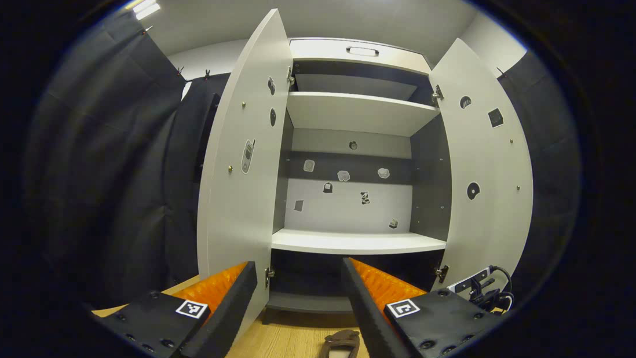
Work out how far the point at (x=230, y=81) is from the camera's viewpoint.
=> around 20.1 centimeters
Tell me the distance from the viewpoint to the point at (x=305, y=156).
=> around 80.6 centimeters
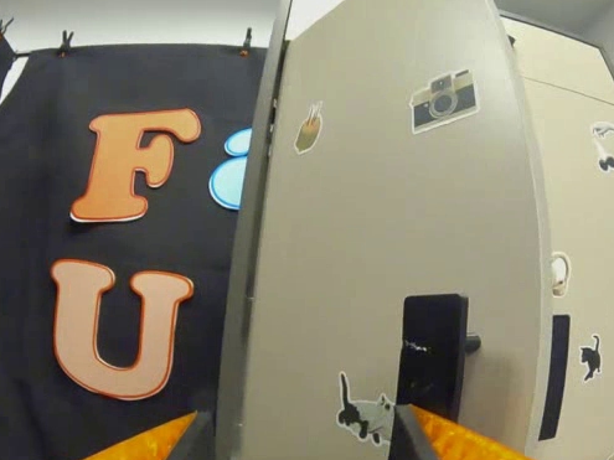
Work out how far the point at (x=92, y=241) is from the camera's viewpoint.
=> around 77.8 centimeters
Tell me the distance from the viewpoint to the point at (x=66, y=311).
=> around 73.6 centimeters
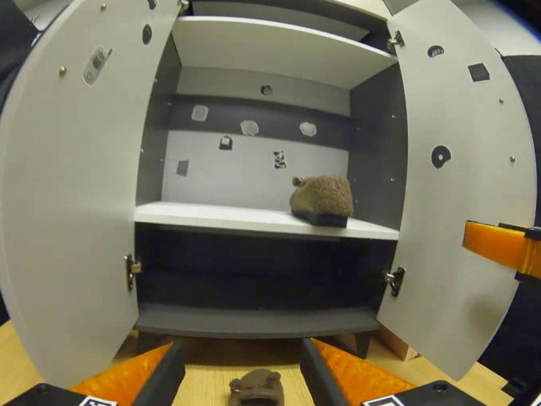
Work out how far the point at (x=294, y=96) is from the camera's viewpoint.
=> around 69.6 centimeters
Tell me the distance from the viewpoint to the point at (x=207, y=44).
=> around 52.6 centimeters
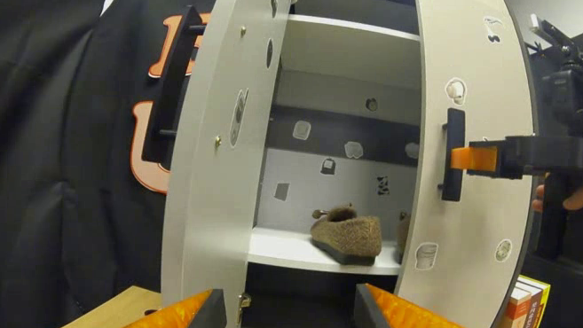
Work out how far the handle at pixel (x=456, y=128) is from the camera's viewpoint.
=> around 37.7 centimeters
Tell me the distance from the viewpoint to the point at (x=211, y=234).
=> around 20.7 centimeters
